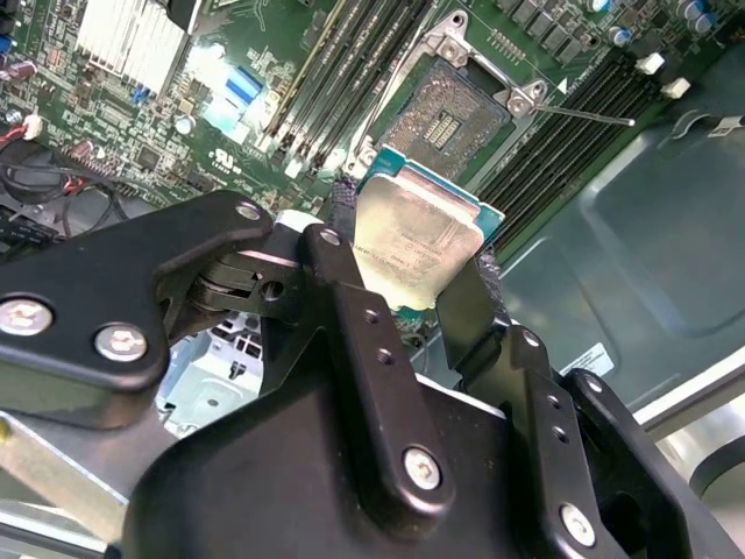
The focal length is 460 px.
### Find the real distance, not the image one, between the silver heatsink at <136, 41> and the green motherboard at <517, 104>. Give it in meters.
0.198

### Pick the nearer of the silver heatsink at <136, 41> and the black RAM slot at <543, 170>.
silver heatsink

